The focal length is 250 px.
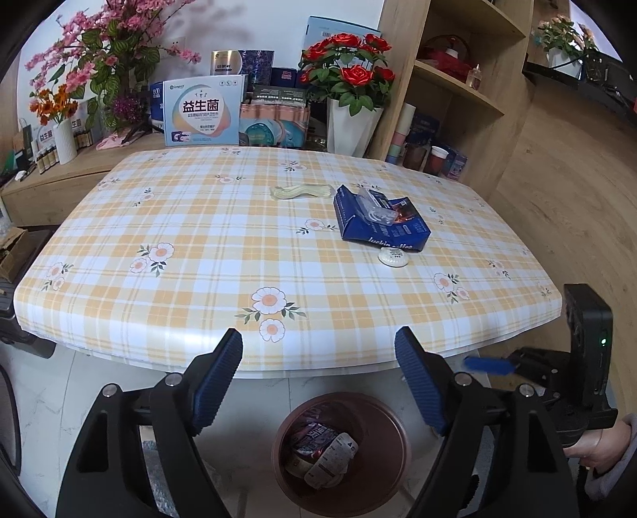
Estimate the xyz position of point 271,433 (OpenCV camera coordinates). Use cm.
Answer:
(-12.4, 46.3, 54.9)

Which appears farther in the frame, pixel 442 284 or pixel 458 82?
pixel 458 82

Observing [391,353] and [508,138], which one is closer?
[391,353]

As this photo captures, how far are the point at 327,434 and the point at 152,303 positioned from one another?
52.0 centimetres

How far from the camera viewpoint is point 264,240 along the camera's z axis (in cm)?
34.6

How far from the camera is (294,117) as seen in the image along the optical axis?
0.591 metres

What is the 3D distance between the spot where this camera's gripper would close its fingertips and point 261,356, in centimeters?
13.5

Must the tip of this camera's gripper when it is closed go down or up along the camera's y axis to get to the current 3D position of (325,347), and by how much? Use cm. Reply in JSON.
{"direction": "down", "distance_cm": 5.4}

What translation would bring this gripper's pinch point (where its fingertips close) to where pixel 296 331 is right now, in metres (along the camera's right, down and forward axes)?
(-0.022, 0.036, 0.124)

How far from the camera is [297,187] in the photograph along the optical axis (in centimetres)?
44.2

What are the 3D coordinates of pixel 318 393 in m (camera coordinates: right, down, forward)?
(0.006, 0.385, 0.661)

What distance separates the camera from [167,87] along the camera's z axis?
504 mm

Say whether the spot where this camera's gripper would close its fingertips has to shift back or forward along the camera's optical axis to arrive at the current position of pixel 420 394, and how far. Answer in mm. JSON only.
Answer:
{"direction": "back", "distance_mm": 51}

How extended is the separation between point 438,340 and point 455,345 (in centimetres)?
3.5

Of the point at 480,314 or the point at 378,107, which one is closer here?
the point at 480,314

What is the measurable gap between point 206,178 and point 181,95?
1.316ft

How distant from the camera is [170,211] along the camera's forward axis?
0.358 m

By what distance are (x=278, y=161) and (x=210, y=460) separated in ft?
2.647

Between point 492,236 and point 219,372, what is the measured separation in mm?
677

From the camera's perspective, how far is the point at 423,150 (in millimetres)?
754

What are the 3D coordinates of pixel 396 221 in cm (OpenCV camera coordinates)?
(14.1, -7.7, 41.5)

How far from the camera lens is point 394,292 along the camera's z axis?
321 mm

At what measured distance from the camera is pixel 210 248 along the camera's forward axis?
1.040 feet

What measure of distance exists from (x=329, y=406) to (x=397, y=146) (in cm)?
78.1

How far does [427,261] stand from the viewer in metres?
0.384

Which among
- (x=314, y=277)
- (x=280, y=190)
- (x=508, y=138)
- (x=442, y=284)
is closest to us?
(x=314, y=277)

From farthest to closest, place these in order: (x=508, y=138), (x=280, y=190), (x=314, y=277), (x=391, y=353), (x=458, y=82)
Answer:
1. (x=508, y=138)
2. (x=458, y=82)
3. (x=280, y=190)
4. (x=314, y=277)
5. (x=391, y=353)
